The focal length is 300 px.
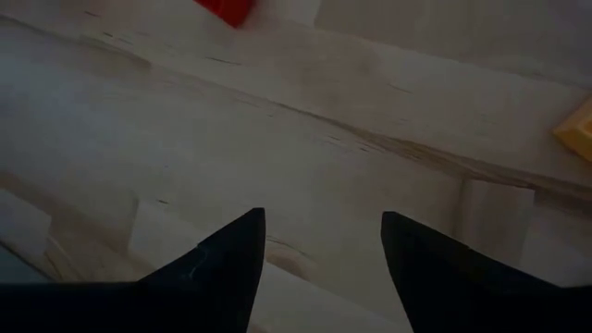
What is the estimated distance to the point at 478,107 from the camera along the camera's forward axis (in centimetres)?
14.6

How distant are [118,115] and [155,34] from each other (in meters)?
0.06

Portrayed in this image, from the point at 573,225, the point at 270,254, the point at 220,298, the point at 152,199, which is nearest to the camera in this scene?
the point at 220,298

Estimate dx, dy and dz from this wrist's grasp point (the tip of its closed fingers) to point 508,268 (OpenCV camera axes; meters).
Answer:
(0.034, 0.003, -0.045)

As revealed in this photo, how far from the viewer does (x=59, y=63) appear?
23.3cm

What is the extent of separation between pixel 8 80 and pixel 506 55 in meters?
0.36

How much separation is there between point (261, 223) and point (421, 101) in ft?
0.35

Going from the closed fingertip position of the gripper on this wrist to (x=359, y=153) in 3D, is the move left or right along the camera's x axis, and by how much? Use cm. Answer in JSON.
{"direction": "right", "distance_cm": 2.3}

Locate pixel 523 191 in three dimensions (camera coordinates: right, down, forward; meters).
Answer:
(0.097, 0.010, 0.130)

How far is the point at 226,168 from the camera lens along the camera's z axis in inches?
7.48

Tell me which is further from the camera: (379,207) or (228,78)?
(228,78)

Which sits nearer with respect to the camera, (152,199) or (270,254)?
(270,254)

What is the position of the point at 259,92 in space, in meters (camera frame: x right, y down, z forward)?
(-0.024, -0.046, 0.182)

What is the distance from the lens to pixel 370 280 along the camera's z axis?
163mm

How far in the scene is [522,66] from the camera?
0.14 meters

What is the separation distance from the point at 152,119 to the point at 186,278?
0.18 metres

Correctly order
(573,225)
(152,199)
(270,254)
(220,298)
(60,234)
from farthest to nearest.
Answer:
(60,234), (152,199), (270,254), (573,225), (220,298)

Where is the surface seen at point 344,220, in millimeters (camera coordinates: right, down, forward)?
(26, 29, 168)

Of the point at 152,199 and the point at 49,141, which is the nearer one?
the point at 152,199

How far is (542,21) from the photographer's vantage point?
13.7 cm

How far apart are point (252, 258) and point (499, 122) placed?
0.13m

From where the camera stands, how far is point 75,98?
229mm

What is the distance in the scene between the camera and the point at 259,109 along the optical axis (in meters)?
0.18

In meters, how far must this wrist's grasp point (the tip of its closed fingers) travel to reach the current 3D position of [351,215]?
0.06

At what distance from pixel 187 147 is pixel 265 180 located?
0.196 feet

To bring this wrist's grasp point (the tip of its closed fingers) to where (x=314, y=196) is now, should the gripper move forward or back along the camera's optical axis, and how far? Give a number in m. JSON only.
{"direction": "forward", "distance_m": 0.063}

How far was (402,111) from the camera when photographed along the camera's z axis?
15.7 cm
